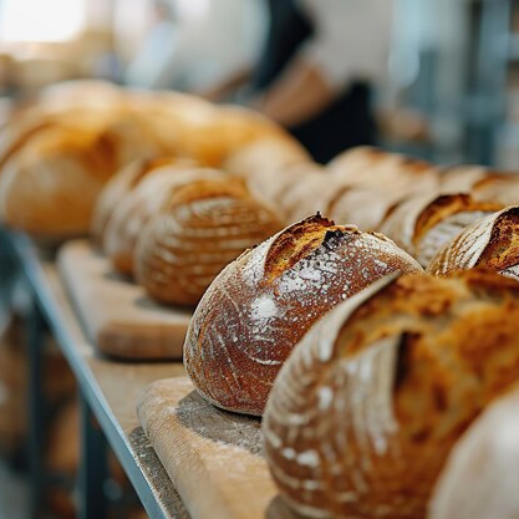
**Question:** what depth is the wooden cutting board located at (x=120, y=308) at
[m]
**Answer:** 1.95 m

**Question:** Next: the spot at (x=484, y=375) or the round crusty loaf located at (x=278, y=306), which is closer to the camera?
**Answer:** the spot at (x=484, y=375)

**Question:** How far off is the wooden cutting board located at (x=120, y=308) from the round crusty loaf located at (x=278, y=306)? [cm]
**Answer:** 53 cm

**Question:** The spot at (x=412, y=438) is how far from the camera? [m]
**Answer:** 1.20 m

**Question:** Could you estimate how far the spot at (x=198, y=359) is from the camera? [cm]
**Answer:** 150 cm

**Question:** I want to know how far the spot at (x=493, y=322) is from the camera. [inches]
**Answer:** 48 in

